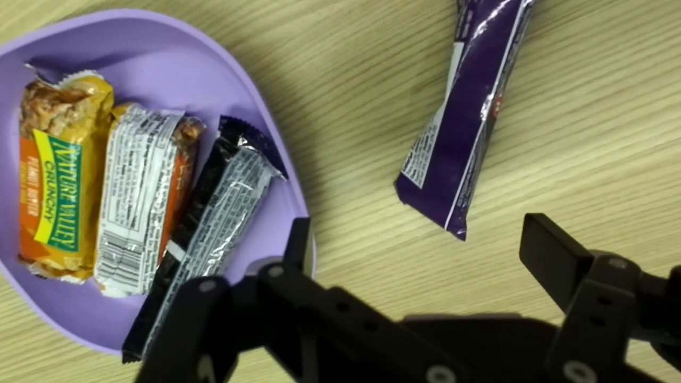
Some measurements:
Tell me how far into the scene the yellow-orange bar at x=59, y=186 sits, measured from the camera.

I'd say 21 centimetres.

How long would a straight line from the black-and-silver bar at x=229, y=207 to the dark purple wrapped bar at x=468, y=117 be?

I get 13 centimetres.

What's the distance from my viewpoint to the white-backed bar at x=139, y=202?

Roughly 21 centimetres from the viewpoint.

Of the dark purple wrapped bar at x=468, y=117 and the black-and-silver bar at x=229, y=207, which has the smaller depth?

Going with the dark purple wrapped bar.

Distance of the yellow-orange bar at x=59, y=186 relative to the white-backed bar at x=139, y=202?

They're about 4 centimetres apart.

Estimate the camera's range to the light purple bowl at x=175, y=69.

About 21 centimetres from the camera.

What is the depth value of the spot at x=41, y=66?

It's 20 centimetres away.

